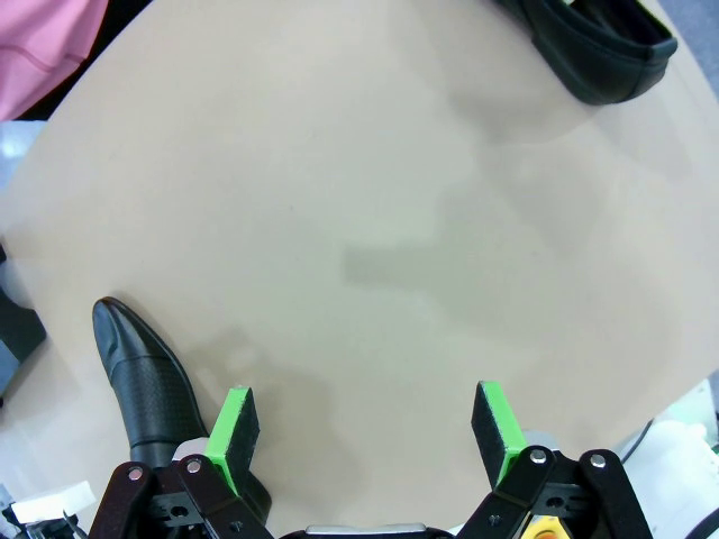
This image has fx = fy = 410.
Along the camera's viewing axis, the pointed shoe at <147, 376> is 32.0 cm out.
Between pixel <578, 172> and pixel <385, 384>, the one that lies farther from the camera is pixel <385, 384>.
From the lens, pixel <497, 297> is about 30.3 cm away.
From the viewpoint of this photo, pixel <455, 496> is 34.5 cm away.
